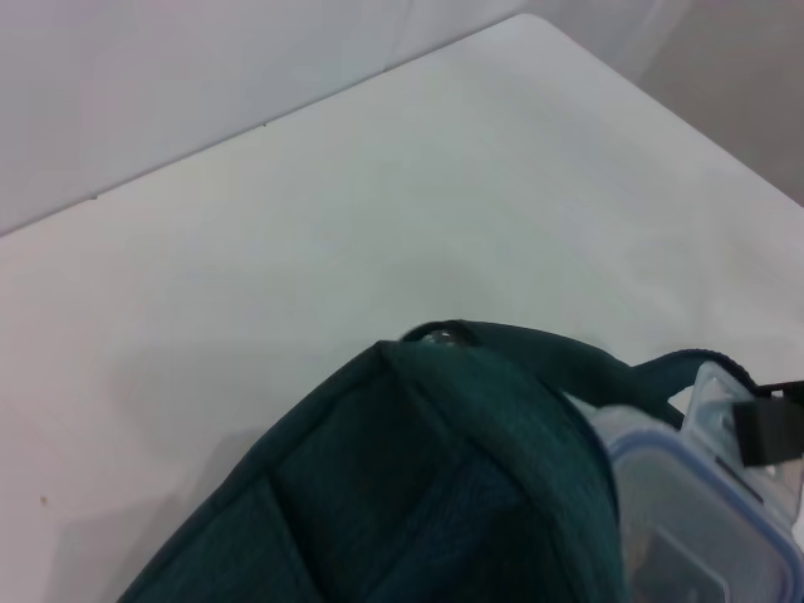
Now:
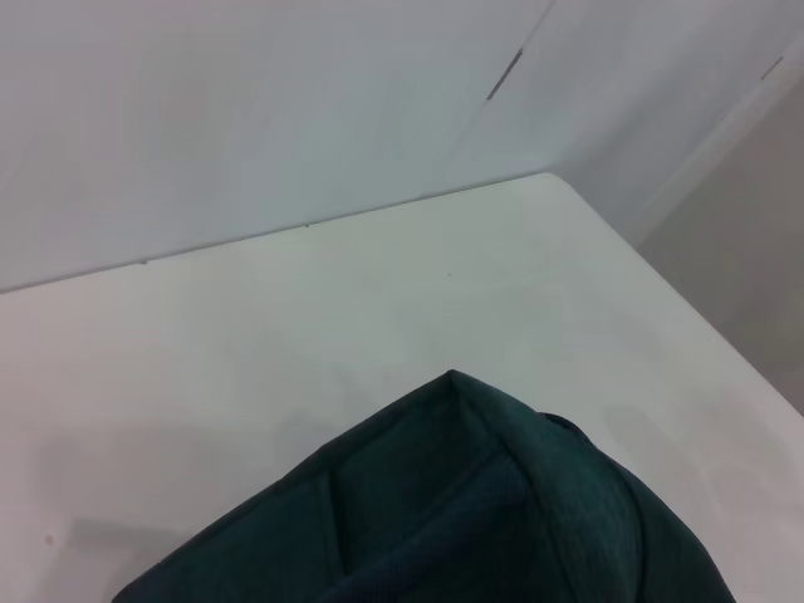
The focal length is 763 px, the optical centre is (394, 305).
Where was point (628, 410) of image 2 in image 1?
[638, 254]
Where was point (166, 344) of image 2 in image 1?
[132, 280]
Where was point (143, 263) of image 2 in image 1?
[93, 198]
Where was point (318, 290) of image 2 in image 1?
[287, 192]
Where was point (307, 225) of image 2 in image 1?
[264, 124]
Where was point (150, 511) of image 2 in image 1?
[145, 452]
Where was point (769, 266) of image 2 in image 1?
[782, 69]
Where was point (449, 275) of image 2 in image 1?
[427, 149]
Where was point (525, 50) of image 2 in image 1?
out of view
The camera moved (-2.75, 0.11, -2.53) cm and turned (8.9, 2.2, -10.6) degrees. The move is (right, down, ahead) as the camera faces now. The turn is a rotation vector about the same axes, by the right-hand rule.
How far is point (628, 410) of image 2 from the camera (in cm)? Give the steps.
In image 1: (638, 254)
Lens distortion: small
Without the rotation = (638, 254) rotated by (-8.9, -2.2, 10.6) degrees = (602, 415)
Parallax in x = 602 - 628 = -26 px
Pixels from centre = 602 - 394 = 208 px
Depth = (focal length × move right - pixels from centre × move ahead) / parallax = (763 × (-2.75) - 208 × (-2.53)) / (-26) = (-2098.25 - (-526.24)) / (-26) = -1572.01 / (-26) = 60.5 cm
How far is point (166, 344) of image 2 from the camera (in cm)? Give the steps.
In image 1: (132, 280)
Lens distortion: small
Without the rotation = (132, 280) rotated by (-8.9, -2.2, 10.6) degrees = (97, 347)
Parallax in x = 97 - 166 = -69 px
Pixels from centre = 97 - 394 = -297 px
Depth = (focal length × move right - pixels from centre × move ahead) / parallax = (763 × (-2.75) - (-297) × (-2.53)) / (-69) = (-2098.25 - 751.41) / (-69) = -2849.66 / (-69) = 41.3 cm
